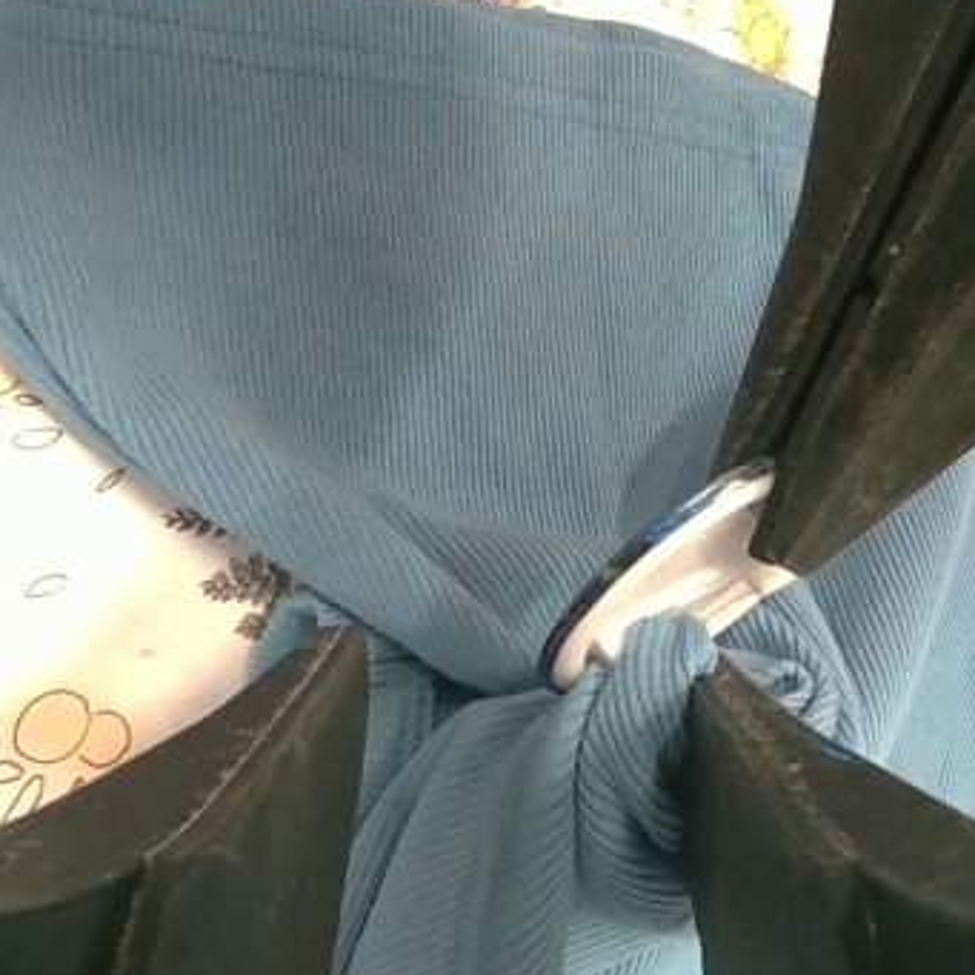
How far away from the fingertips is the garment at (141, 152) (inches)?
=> 4.0 in.
